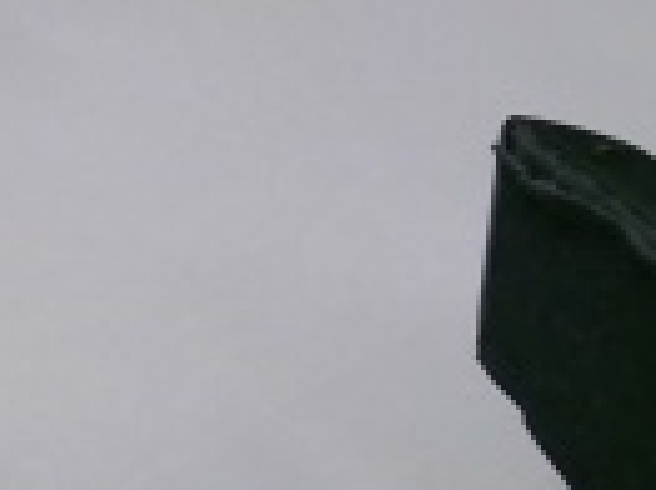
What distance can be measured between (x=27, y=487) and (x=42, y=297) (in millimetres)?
64

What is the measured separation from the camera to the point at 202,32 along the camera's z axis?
16.62 inches

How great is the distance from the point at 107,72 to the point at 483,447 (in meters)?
0.196

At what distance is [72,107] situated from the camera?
1.221 ft

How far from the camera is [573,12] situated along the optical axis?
1.497 feet

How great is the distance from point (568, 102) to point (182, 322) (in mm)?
175

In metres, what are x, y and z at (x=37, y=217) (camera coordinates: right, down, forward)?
(-0.088, -0.008, 0.324)

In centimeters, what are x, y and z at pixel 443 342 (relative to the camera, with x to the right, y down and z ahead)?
(2.8, 2.5, 30.3)

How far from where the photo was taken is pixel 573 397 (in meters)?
0.092

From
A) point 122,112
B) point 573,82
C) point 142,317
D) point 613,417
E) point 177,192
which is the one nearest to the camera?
point 613,417

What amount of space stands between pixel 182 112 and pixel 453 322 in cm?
12.5

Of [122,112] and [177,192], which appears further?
[122,112]

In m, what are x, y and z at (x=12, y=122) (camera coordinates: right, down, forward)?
(-0.108, -0.042, 0.361)

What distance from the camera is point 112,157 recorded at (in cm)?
35.2

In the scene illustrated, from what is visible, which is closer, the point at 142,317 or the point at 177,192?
the point at 142,317

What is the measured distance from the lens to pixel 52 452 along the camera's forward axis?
0.258 meters

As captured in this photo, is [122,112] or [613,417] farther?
[122,112]

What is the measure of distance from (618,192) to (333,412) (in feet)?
0.646

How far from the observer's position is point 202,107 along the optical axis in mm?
380

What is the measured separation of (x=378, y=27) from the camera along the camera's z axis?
0.435 metres

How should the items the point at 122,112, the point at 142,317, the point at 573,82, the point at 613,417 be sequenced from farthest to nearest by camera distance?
the point at 573,82, the point at 122,112, the point at 142,317, the point at 613,417

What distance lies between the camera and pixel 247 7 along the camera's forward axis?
440mm

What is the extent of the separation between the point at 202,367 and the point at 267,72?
15.0cm
